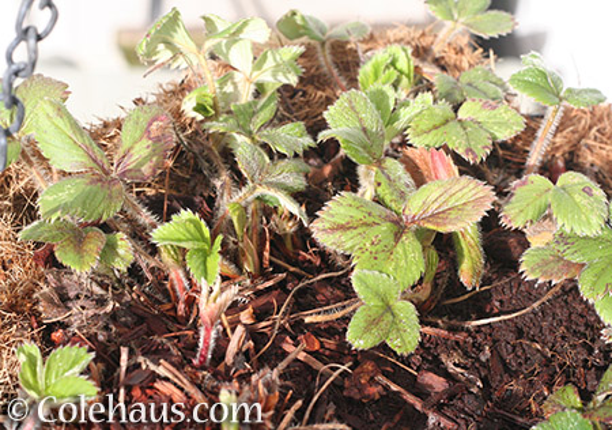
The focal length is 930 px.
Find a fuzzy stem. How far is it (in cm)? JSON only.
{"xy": [543, 138], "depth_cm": 45.3}
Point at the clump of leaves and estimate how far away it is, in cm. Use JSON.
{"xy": [396, 204], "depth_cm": 39.5}
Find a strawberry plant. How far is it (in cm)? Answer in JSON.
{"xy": [89, 178], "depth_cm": 37.1}
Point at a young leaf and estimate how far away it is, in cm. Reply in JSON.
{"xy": [370, 237], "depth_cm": 37.9}
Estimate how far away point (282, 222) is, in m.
0.420
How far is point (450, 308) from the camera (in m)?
0.422
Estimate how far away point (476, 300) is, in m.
0.426
